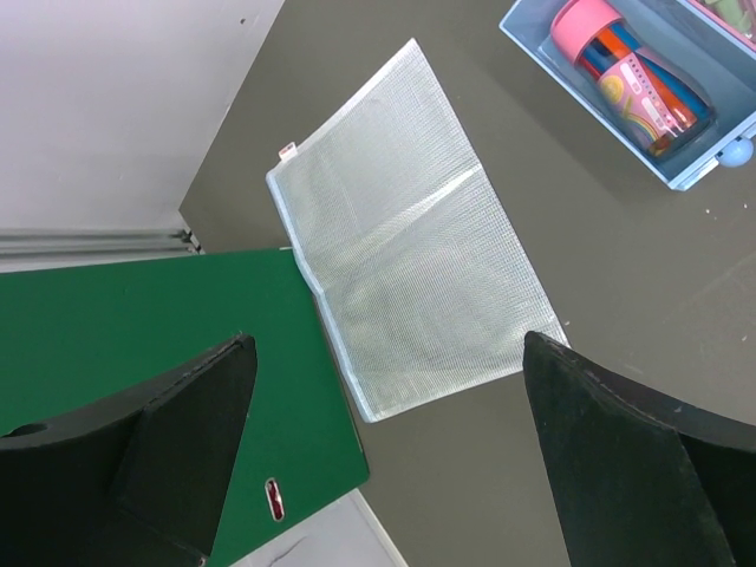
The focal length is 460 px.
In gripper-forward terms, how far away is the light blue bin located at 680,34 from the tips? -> About 10.0 in along the axis.
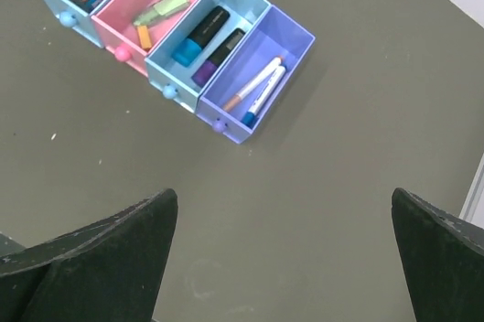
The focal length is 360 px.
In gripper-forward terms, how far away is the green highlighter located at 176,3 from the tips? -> About 15.5 in along the axis.
